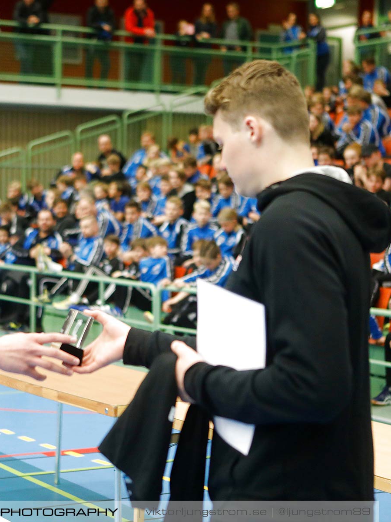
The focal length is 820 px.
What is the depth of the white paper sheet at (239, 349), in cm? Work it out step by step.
Edge pixels: (230, 291), (230, 445)
Actual size ≈ 32.0 cm
Size in the image = 445 - 291 = 154 px
Depth = focal length · actual size / size in the image = 820 · 32.0 / 154 = 170.4 cm
